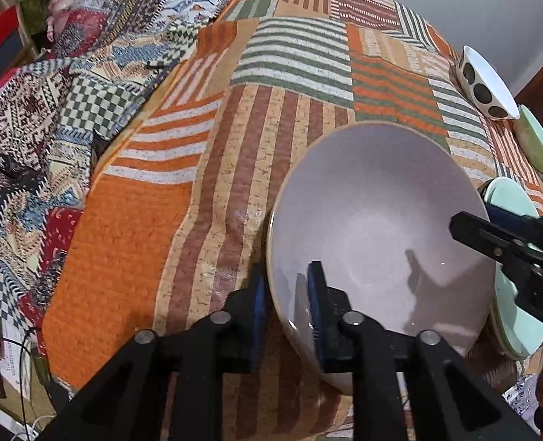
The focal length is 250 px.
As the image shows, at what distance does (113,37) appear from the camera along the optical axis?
424 millimetres

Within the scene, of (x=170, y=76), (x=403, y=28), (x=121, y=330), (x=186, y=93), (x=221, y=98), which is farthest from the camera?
(x=403, y=28)

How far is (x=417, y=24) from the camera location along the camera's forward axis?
459mm

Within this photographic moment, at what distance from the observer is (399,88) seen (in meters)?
0.234

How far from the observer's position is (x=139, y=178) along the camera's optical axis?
0.187 meters

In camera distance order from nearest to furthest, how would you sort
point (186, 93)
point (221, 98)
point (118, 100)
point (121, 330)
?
1. point (121, 330)
2. point (221, 98)
3. point (186, 93)
4. point (118, 100)

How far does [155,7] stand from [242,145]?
0.657 m

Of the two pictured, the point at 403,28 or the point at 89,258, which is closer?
the point at 89,258

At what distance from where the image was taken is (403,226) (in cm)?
16.3

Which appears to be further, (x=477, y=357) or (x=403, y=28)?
(x=403, y=28)

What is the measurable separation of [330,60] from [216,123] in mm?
152

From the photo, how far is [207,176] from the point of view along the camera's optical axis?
170mm

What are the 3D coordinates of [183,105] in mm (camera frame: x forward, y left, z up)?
(228, 91, 115)

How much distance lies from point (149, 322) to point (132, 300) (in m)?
0.019

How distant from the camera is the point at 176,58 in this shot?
12.86 inches

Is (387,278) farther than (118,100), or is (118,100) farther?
(118,100)

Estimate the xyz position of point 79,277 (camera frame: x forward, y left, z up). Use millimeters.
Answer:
(140, 138, -43)

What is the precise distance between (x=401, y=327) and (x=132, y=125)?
352mm

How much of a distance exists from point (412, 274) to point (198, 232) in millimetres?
147

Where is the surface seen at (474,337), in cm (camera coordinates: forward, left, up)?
(11.1, -12.9, -8.0)

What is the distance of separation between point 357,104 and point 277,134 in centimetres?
9.6

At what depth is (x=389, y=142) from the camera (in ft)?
0.469

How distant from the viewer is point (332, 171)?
142 mm
